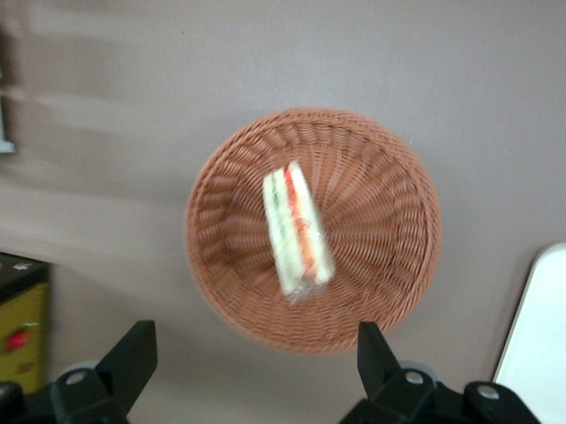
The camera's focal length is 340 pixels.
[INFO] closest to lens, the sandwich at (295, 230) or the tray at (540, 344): The sandwich
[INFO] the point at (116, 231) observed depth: 0.467m
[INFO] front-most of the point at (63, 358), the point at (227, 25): The point at (227, 25)
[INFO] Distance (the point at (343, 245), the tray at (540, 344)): 0.302m
